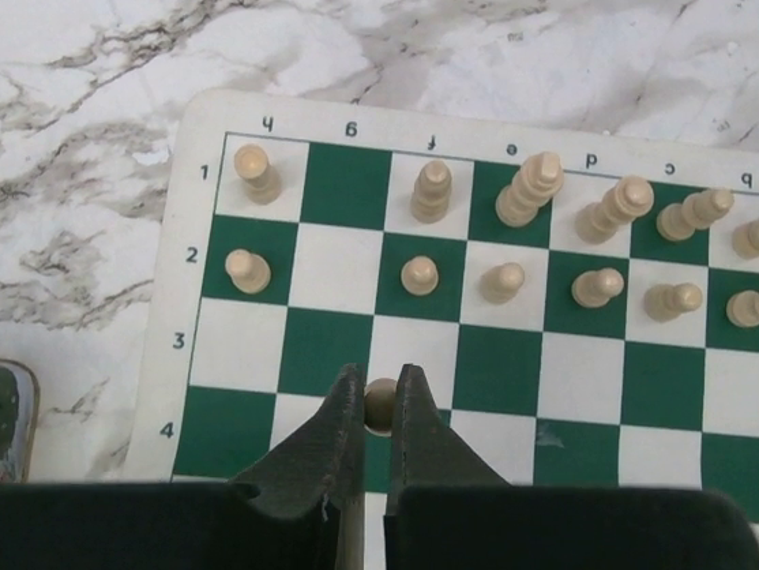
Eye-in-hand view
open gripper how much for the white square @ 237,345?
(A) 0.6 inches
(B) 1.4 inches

(B)

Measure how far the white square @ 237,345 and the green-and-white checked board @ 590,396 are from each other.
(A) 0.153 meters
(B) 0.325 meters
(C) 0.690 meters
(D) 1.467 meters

(A)

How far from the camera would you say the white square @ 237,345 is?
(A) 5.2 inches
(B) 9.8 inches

(B)

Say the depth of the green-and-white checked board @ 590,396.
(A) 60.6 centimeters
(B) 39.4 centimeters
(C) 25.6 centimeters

(C)

